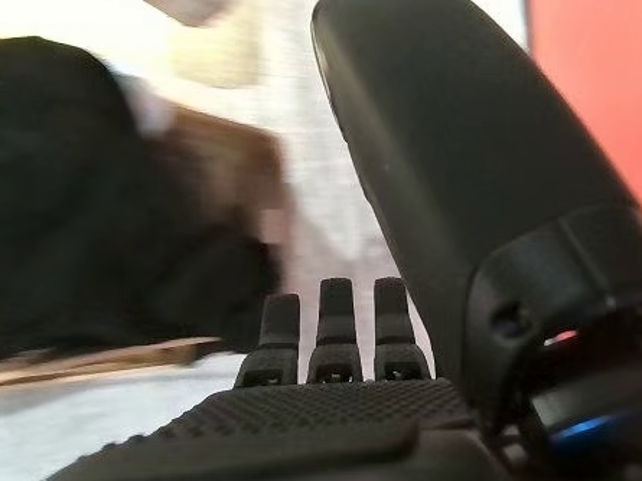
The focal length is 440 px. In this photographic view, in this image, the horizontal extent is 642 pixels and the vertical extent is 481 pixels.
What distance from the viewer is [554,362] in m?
0.053

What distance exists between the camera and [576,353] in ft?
0.172

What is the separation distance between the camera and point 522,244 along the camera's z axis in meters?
0.053

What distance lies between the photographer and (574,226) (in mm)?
53

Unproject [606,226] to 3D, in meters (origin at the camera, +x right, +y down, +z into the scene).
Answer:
(0.036, -0.002, 0.052)

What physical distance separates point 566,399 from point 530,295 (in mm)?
14

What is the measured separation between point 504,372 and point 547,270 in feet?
0.045

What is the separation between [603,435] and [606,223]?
0.083ft

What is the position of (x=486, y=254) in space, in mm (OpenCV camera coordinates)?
(21, 2, 55)

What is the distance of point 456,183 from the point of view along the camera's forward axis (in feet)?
0.198

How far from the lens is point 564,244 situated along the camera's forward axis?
52 millimetres

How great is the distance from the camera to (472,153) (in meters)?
0.062

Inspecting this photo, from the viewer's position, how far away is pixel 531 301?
0.051 meters

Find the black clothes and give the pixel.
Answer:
[49, 216]
